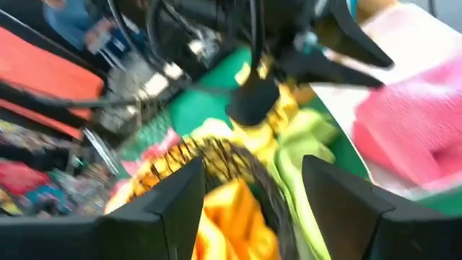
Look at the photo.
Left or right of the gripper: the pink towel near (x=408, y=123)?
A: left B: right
B
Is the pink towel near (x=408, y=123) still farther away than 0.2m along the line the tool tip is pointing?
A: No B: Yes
A
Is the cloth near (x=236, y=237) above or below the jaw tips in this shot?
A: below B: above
A
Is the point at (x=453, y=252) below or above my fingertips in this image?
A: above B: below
B
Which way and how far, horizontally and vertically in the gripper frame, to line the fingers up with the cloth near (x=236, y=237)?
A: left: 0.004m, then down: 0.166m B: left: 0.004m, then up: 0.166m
A
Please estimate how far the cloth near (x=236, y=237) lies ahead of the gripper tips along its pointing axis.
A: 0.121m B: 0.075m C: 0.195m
A
